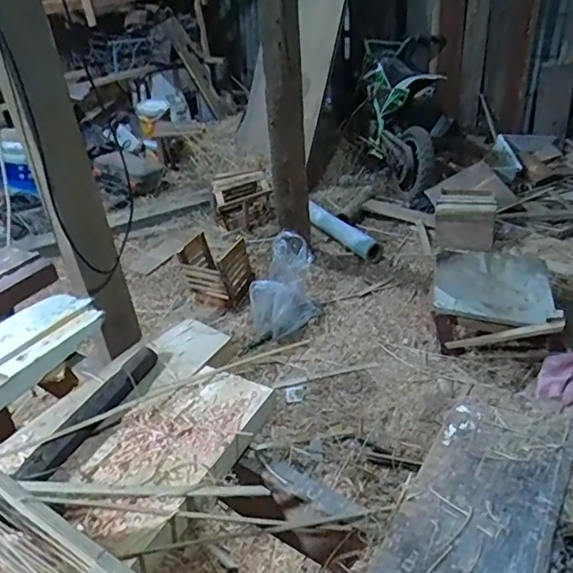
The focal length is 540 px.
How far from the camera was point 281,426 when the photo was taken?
1.357 meters

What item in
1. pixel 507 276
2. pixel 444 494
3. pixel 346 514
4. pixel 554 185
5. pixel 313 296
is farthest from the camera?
pixel 554 185

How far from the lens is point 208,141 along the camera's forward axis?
2.746 metres

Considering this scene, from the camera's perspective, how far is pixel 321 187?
2763 millimetres

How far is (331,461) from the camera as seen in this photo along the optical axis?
1.212 m

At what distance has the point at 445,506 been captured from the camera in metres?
0.513

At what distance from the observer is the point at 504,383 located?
1.423 m

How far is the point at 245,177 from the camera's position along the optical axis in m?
2.333

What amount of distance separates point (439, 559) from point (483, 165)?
224.8cm

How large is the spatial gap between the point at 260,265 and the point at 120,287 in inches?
29.29

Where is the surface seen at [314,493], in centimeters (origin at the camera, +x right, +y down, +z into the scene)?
(3.1, 23.1, 60.3)

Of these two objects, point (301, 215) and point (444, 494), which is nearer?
point (444, 494)

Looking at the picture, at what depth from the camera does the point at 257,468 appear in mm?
637

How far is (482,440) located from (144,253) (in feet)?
6.273

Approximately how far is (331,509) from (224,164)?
7.342 ft

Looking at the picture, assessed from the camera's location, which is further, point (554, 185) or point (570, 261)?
point (554, 185)

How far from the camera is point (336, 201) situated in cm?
265.4

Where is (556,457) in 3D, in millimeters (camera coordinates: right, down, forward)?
(275, 174, 549)

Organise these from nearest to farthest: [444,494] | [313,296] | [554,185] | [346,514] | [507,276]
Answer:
[444,494]
[346,514]
[507,276]
[313,296]
[554,185]

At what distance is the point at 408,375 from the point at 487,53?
157.7cm

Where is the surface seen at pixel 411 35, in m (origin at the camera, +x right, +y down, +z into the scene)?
(0.583, -1.172, 2.516)

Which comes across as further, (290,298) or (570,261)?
(570,261)
